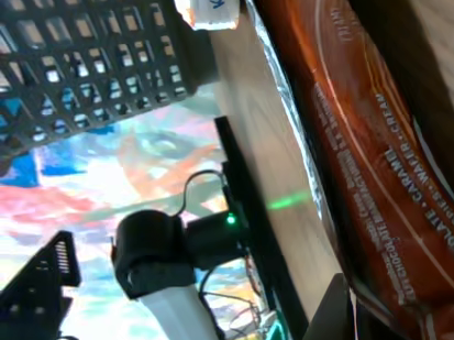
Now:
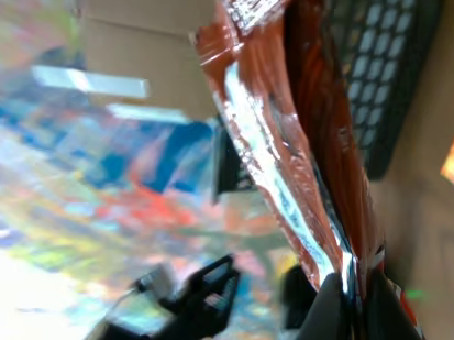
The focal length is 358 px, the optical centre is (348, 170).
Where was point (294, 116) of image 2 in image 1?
moved
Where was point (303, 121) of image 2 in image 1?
moved
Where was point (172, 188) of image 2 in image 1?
[45, 176]
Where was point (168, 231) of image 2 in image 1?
[78, 222]
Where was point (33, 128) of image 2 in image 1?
out of view
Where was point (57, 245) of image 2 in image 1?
out of view
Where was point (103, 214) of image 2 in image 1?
out of view
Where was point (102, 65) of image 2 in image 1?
out of view
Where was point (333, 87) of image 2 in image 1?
moved
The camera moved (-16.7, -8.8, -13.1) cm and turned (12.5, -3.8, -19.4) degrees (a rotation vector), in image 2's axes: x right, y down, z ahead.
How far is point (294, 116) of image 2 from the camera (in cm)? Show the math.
In image 1: it moved, so can't triangulate
Depth by eye ≈ 8.2 cm
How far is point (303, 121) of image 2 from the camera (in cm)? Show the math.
In image 1: it moved, so can't triangulate
Depth by eye ≈ 8.2 cm
